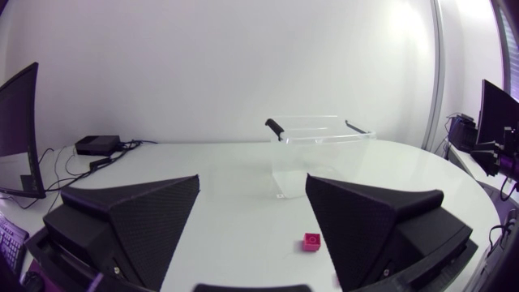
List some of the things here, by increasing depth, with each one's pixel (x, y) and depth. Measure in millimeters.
red toy brick: [311, 242], 293 mm
clear plastic box: [328, 147], 406 mm

